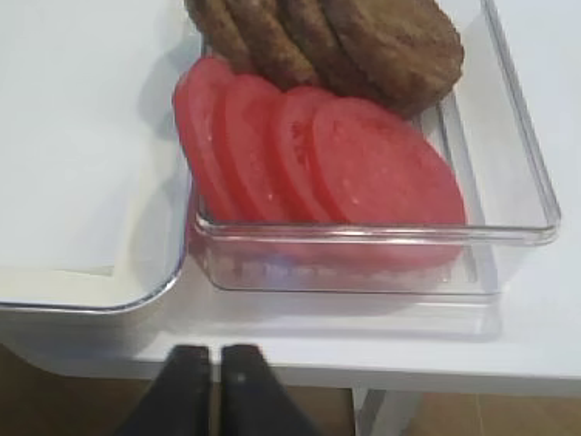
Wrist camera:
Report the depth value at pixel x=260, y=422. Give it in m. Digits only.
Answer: 0.089
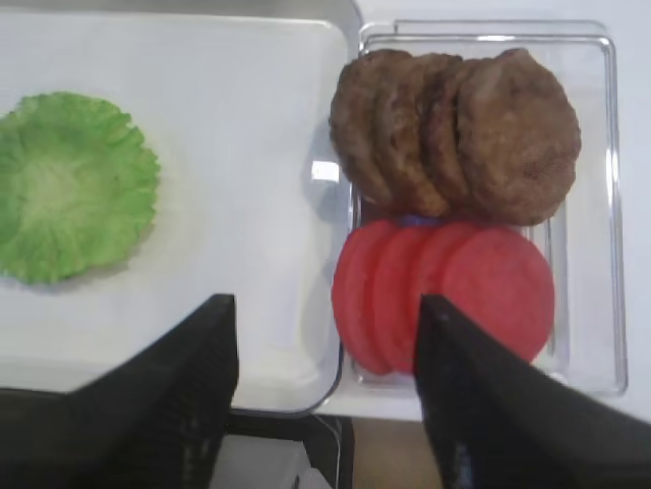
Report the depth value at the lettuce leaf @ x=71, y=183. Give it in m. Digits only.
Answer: 0.295
